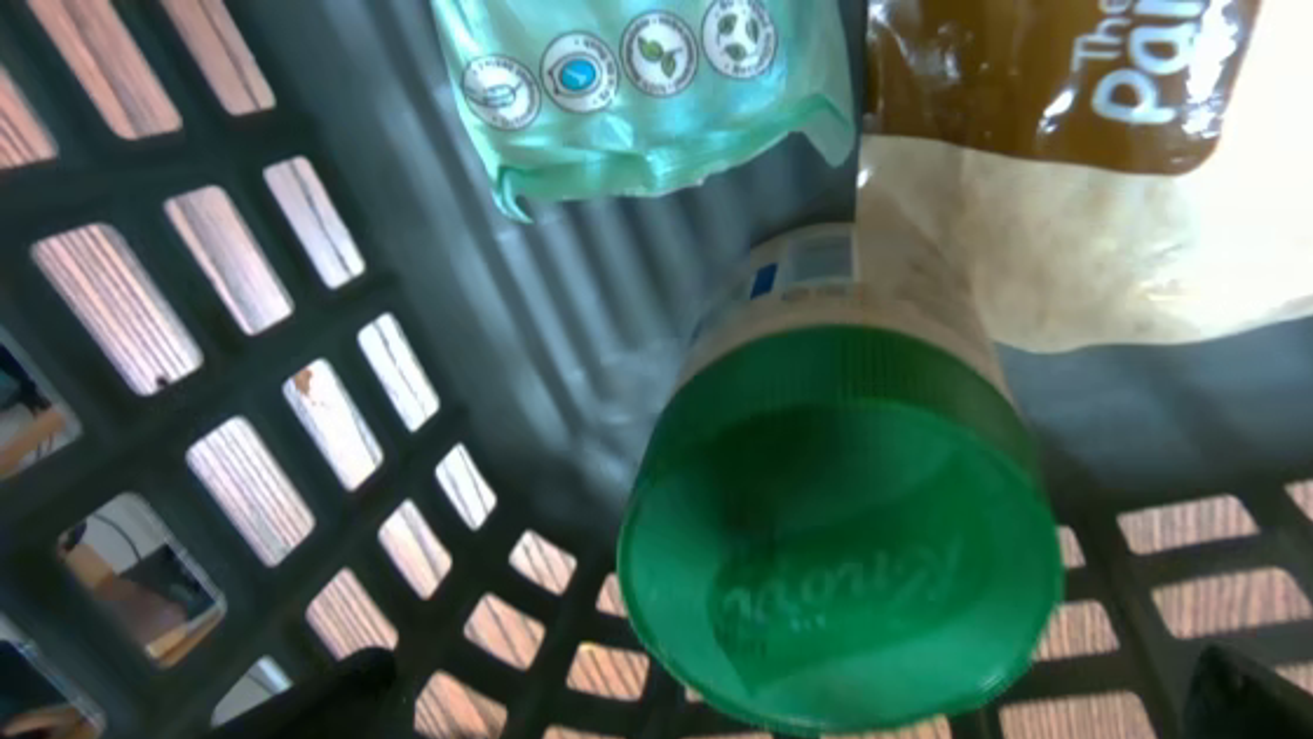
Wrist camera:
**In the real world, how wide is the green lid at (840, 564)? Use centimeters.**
Around 6.2 cm.

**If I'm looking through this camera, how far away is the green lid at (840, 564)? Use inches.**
Around 4.3 in.

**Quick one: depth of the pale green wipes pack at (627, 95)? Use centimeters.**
Around 14.3 cm.

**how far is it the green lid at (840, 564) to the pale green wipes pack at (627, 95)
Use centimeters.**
Around 9.5 cm.

